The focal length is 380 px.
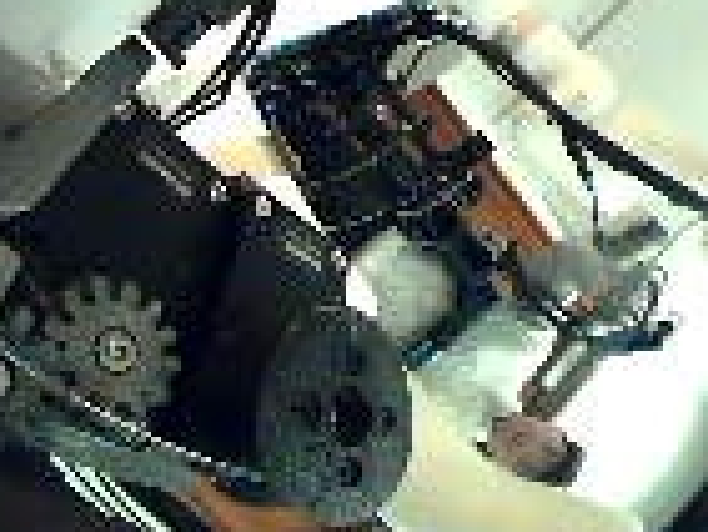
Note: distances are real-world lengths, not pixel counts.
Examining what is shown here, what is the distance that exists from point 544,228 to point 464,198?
1.47 m

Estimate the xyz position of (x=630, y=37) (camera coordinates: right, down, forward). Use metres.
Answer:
(0.950, -0.596, 0.969)

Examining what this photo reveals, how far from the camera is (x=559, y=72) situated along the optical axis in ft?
1.48

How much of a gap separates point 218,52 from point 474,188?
329mm

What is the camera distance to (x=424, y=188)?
452mm

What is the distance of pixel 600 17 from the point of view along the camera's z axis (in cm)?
98.2

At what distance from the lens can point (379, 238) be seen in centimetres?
94.2

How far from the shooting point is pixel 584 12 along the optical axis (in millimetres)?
1001

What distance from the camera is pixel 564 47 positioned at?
441mm

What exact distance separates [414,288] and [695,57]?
3.586 feet

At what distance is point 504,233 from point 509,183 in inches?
9.26

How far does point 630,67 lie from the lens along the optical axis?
1.06m

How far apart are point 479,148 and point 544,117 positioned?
11.2cm

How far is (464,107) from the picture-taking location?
5.730ft

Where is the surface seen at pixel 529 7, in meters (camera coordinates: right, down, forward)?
(0.268, -0.334, 0.439)

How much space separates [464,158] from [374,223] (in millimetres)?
502

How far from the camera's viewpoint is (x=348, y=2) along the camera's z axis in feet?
1.03

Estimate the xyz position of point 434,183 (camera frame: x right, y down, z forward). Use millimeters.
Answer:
(91, -90, 452)
